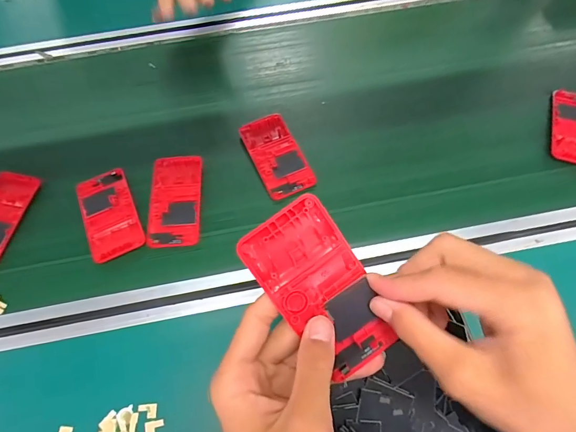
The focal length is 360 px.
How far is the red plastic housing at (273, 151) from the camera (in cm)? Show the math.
Edges: (259, 118), (296, 193)
True size ≈ 11.0 cm
Size in pixels = √((296 - 259)² + (193 - 118)²) = 84 px
Distance from the camera = focal length × true size / size in pixels = 360 × 11.0 / 84 = 47.1 cm
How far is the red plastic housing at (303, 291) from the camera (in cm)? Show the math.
Edges: (271, 217), (373, 358)
True size ≈ 11.5 cm
Size in pixels = √((373 - 271)² + (358 - 217)²) = 174 px
Distance from the camera = focal length × true size / size in pixels = 360 × 11.5 / 174 = 23.8 cm
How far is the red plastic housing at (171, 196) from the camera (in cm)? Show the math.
Edges: (176, 156), (172, 247)
True size ≈ 11.4 cm
Size in pixels = √((176 - 172)² + (247 - 156)²) = 91 px
Distance from the camera = focal length × true size / size in pixels = 360 × 11.4 / 91 = 45.1 cm
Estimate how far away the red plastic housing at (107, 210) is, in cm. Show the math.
Edges: (95, 176), (121, 255)
True size ≈ 10.2 cm
Size in pixels = √((121 - 95)² + (255 - 176)²) = 83 px
Distance from the camera = focal length × true size / size in pixels = 360 × 10.2 / 83 = 44.2 cm
